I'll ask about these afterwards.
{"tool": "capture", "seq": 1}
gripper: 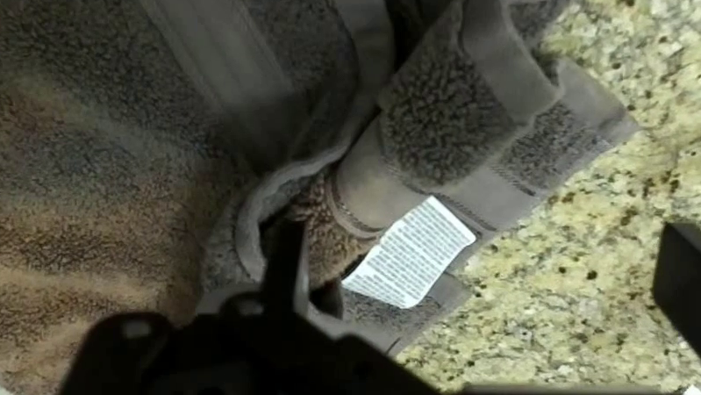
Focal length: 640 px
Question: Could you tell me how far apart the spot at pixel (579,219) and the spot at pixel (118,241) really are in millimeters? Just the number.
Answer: 236

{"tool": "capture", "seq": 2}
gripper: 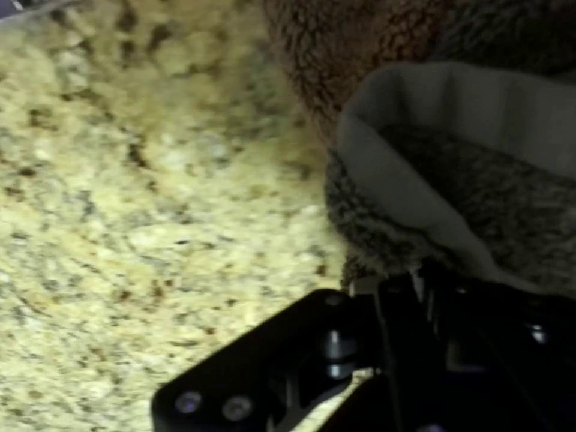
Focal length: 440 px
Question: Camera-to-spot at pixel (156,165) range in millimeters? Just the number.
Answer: 207

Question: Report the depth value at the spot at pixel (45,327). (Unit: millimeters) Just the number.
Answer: 291

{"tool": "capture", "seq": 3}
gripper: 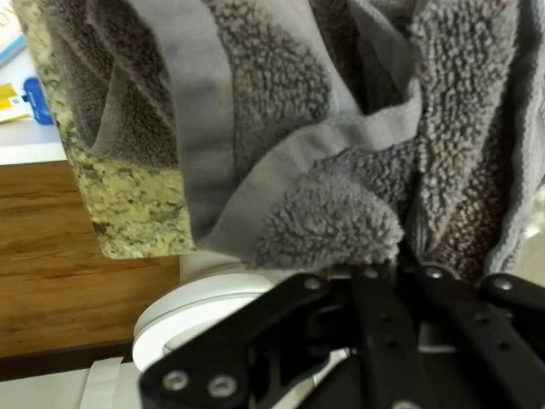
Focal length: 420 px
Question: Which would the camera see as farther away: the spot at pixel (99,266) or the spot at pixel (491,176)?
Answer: spot at pixel (99,266)

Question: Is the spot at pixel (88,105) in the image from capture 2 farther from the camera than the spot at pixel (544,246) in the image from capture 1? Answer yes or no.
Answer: no

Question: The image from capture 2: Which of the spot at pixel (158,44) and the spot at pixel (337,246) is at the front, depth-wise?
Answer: spot at pixel (158,44)

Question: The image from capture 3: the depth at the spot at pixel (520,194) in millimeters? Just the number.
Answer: 133

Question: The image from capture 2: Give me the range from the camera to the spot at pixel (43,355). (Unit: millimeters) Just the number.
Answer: 309

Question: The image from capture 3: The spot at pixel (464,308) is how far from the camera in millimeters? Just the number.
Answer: 98

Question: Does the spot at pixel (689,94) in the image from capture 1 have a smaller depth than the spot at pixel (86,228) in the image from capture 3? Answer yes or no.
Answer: yes

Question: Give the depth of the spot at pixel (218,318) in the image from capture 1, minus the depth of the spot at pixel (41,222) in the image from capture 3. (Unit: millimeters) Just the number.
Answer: -1310

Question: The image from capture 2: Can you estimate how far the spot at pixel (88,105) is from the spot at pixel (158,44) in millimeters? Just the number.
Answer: 45

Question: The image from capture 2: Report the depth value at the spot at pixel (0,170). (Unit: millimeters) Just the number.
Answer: 223

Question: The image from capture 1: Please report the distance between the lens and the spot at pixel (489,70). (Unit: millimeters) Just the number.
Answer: 200

